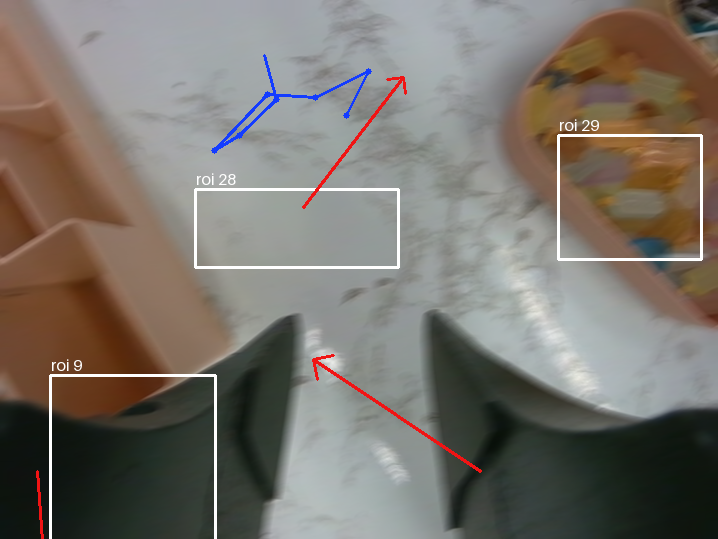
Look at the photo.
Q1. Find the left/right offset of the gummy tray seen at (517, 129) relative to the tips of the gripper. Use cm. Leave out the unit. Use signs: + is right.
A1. 8.4

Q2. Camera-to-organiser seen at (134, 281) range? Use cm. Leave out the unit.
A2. 20.2

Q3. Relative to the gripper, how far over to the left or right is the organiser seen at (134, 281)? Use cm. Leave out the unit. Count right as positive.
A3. -10.4

